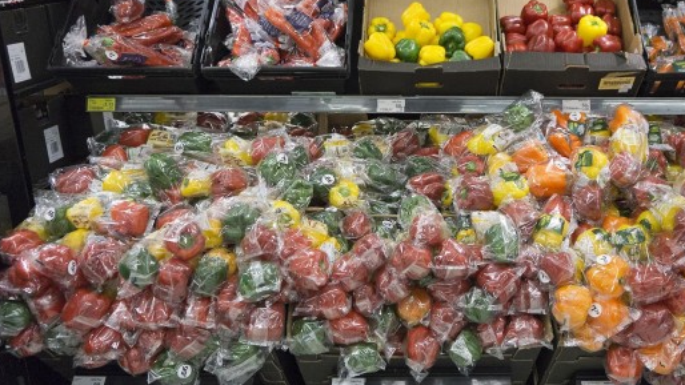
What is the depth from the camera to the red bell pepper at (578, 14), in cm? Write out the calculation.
Edges: (570, 19), (592, 7)
Real span parallel to the image plane ≈ 10.9 cm
Span in the image = √((592 − 570)² + (19 − 7)²) = 25 px
Focal length ≈ 590 px
Distance from the camera = focal length × real span / span in the image = 590 × 10.9 / 25 = 257.2 cm
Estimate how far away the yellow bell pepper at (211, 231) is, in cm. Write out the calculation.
Edges: (210, 218), (213, 248)
Real span parallel to the image plane ≈ 9.5 cm
Span in the image = √((213 − 210)² + (248 − 218)²) = 30 px
Distance from the camera = focal length × real span / span in the image = 590 × 9.5 / 30 = 186.8 cm
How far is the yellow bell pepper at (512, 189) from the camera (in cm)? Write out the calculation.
Edges: (492, 192), (527, 181)
Real span parallel to the image plane ≈ 12.0 cm
Span in the image = √((527 − 492)² + (192 − 181)²) = 37 px
Distance from the camera = focal length × real span / span in the image = 590 × 12.0 / 37 = 191.4 cm
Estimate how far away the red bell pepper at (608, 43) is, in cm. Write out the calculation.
Edges: (593, 44), (622, 45)
Real span parallel to the image plane ≈ 11.7 cm
Span in the image = √((622 − 593)² + (45 − 44)²) = 29 px
Distance from the camera = focal length × real span / span in the image = 590 × 11.7 / 29 = 238.0 cm
